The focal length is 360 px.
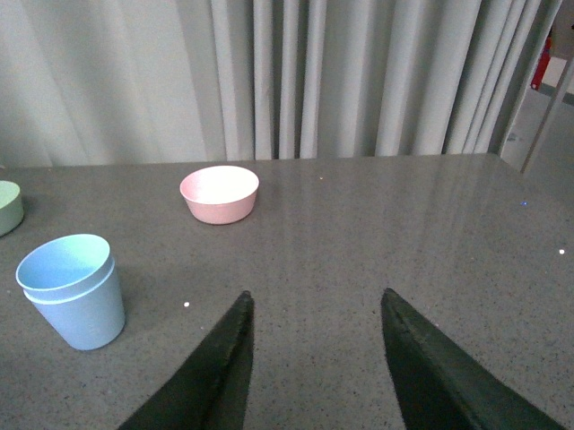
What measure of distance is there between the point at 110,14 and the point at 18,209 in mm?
339

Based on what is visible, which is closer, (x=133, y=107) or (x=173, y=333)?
(x=173, y=333)

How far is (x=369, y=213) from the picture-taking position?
0.557m

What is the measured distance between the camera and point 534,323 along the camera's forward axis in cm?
37.7

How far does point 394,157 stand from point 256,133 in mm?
287

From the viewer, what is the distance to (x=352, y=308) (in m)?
0.394

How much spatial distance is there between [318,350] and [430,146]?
1.769 feet

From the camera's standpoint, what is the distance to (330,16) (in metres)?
0.591

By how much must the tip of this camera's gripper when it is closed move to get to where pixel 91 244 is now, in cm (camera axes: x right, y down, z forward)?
(-20.3, 0.2, 25.2)

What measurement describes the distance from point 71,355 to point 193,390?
35.8 cm

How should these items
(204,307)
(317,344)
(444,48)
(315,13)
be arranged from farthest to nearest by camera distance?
(444,48) → (315,13) → (204,307) → (317,344)

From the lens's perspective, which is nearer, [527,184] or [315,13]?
[315,13]

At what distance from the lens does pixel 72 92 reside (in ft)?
2.084

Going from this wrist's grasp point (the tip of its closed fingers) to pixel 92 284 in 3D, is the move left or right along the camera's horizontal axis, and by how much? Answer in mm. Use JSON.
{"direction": "left", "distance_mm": 179}

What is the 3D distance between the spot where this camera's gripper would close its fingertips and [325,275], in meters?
0.343

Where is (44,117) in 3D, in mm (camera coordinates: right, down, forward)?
(-452, -189, 658)

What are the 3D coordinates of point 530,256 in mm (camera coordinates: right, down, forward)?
(324, 50, 471)

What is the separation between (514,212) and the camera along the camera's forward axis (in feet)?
1.846

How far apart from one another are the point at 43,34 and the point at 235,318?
0.708m

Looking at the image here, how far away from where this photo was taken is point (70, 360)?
340 mm

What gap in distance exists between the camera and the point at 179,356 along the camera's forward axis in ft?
1.129

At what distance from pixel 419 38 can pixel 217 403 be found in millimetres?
690

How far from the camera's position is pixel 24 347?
35.2 centimetres

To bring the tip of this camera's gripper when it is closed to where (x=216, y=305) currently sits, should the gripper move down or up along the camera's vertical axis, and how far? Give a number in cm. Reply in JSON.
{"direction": "down", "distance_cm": 7.4}

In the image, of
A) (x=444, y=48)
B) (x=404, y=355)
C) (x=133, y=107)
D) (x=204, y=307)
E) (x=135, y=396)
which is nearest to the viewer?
(x=404, y=355)

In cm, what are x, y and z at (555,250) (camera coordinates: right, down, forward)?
(36.6, 4.3, 48.3)

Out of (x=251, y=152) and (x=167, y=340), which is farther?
(x=251, y=152)
